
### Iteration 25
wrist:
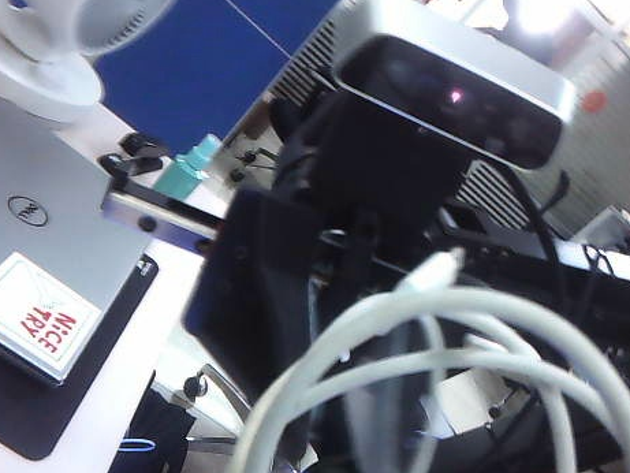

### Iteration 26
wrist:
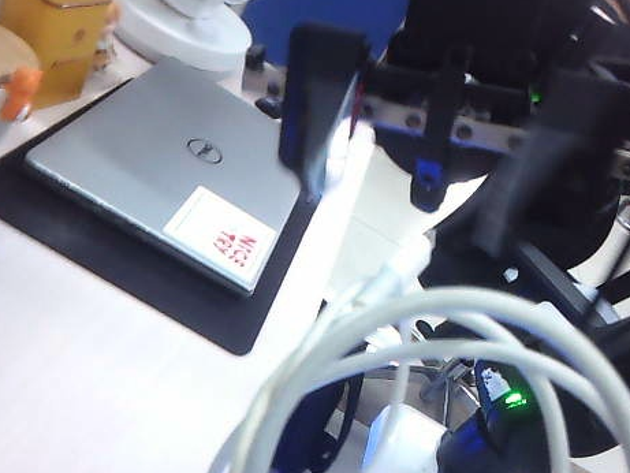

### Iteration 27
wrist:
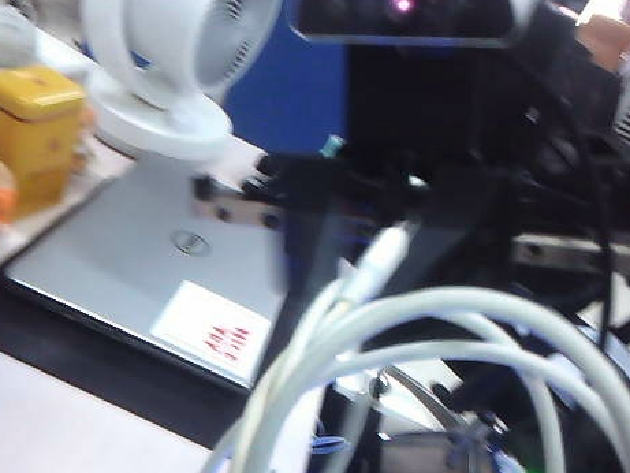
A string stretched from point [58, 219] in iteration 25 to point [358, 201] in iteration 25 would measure 48.9 cm.
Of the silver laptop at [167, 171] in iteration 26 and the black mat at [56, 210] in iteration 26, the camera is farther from the silver laptop.
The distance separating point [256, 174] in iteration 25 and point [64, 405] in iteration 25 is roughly 293.7 cm.
